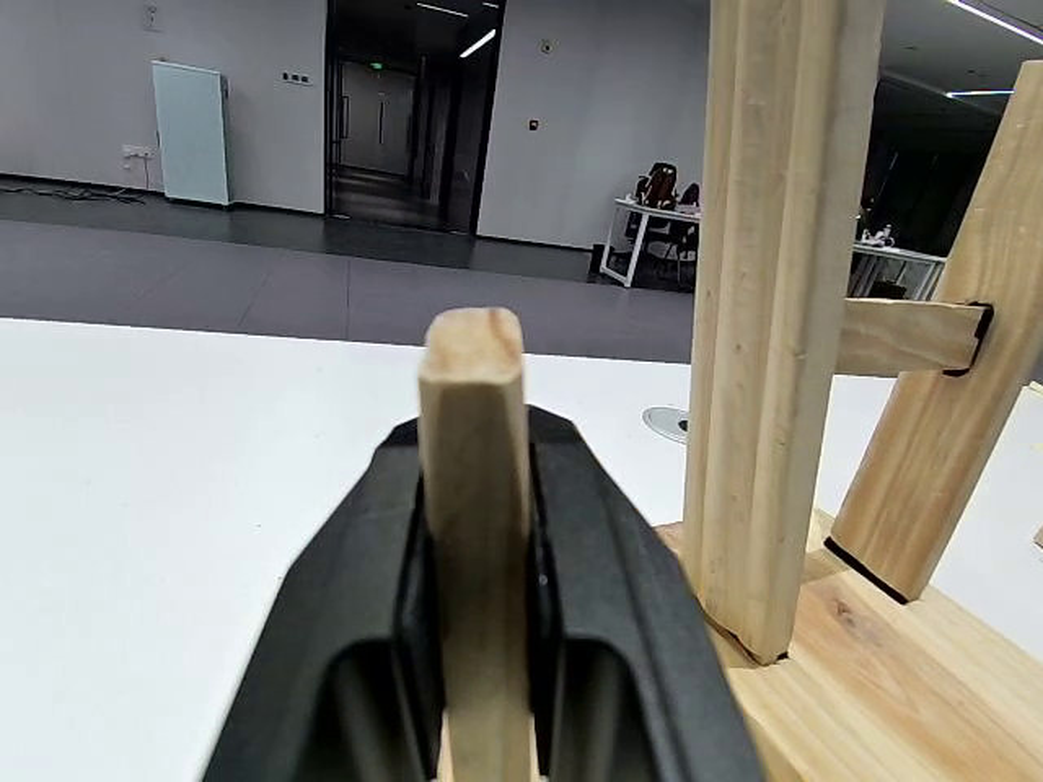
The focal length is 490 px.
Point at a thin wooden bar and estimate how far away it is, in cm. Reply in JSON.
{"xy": [475, 491], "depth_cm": 6.3}
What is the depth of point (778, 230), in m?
0.115
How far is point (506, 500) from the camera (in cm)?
6.4
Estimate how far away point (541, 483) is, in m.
0.069
